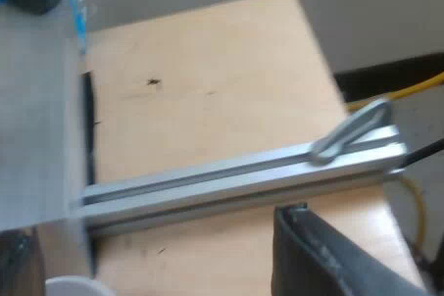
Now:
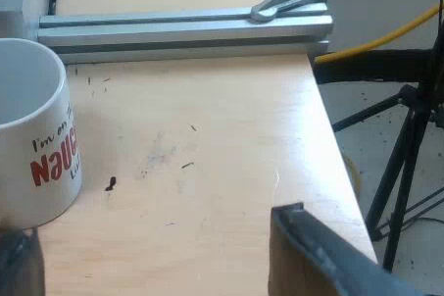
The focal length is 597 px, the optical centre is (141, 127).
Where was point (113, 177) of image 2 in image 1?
out of view
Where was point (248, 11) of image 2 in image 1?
[306, 149]
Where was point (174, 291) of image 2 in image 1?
out of view
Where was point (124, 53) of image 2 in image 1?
[178, 214]
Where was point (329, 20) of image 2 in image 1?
[399, 149]
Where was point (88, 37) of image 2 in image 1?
[137, 208]
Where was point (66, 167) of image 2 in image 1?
out of view
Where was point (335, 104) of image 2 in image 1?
hidden
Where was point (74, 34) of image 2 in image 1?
[121, 208]
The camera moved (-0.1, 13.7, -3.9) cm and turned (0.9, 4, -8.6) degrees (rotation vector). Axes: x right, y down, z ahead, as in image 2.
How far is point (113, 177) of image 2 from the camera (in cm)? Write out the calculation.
In image 1: out of view, so can't triangulate
Estimated depth ≈ 41.6 cm
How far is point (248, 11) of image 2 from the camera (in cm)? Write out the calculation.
In image 1: (306, 149)
Lens distortion: small
Without the rotation = (306, 149) rotated by (-0.9, -4, 8.6) degrees = (256, 179)
Shift in y = 179 - 11 = 168 px
Pixels from centre = 179 - 127 = 52 px
Depth = (focal length × move down - pixels from centre × move ahead) / shift = (597 × 13.7 - 52 × (-3.9)) / 168 = (8178.9 - (-202.8)) / 168 = 8381.7 / 168 = 49.9 cm
